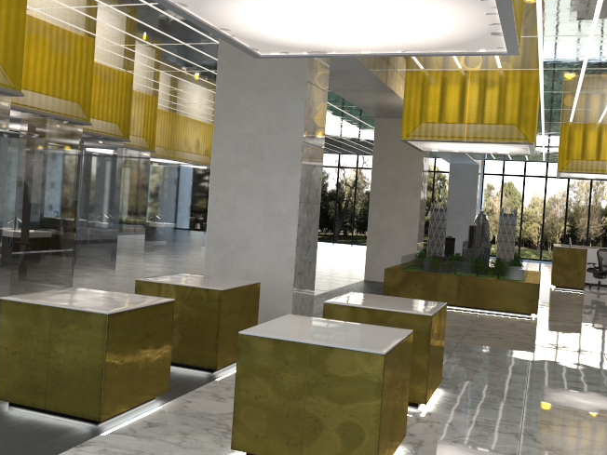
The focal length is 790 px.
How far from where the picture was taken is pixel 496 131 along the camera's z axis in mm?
20110

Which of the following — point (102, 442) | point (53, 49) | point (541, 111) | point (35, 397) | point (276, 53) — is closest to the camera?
point (102, 442)

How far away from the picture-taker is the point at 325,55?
380 inches

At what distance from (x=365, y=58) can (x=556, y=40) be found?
3669mm

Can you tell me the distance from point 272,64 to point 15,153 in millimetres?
11118

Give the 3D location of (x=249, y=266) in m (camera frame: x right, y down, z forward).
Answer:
(-0.93, 0.66, 13.48)

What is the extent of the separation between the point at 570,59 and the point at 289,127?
8.10 m

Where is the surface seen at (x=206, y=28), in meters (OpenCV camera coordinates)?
(-1.03, -2.12, 8.36)

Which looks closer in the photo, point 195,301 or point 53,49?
point 195,301

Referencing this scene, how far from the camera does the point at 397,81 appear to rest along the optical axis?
2113cm

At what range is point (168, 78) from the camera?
2376cm

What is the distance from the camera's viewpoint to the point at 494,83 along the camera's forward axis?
20109 mm

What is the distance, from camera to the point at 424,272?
69.2ft

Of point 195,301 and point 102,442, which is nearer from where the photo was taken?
point 102,442

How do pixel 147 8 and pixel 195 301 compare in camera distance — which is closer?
pixel 195 301

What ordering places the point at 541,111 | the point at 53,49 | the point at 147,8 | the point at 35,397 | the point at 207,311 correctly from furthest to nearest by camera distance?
the point at 541,111 > the point at 53,49 > the point at 147,8 > the point at 207,311 > the point at 35,397

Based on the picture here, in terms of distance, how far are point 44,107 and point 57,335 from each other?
9.91 metres

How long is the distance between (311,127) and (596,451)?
685cm

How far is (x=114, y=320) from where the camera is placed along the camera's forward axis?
759 cm

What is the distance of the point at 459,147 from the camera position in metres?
22.1

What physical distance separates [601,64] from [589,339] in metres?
6.13

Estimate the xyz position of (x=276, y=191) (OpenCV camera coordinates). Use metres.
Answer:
(-0.48, -0.61, 13.34)

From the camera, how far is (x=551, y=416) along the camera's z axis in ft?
33.4
